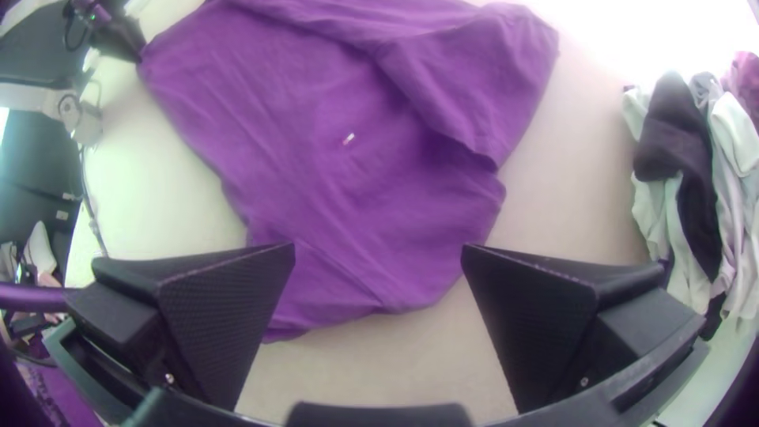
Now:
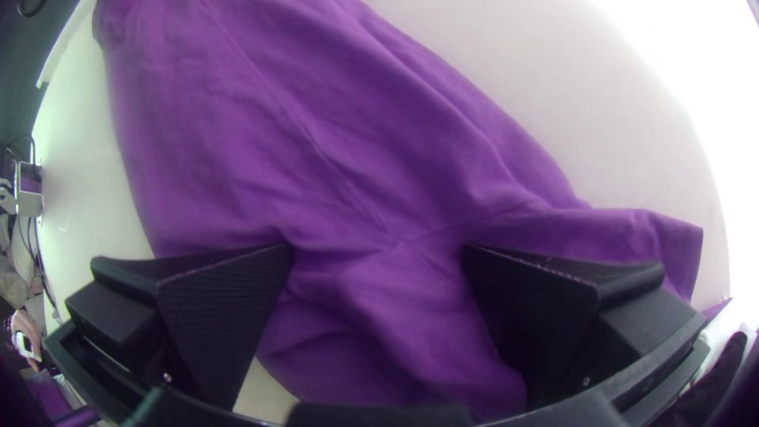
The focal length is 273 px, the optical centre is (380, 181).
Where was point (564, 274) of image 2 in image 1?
on the gripper
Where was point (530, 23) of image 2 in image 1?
out of view
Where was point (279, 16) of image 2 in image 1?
out of view
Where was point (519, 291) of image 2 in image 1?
on the gripper
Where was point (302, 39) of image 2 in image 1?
out of view
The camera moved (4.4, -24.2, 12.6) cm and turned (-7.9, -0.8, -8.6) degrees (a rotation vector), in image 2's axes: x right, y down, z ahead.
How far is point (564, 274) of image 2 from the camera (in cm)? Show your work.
In image 1: it moves with the camera, so can't triangulate
Depth ≈ 4.8 cm
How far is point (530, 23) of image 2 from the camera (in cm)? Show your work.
In image 1: out of view, so can't triangulate
Depth ≈ 13.2 cm
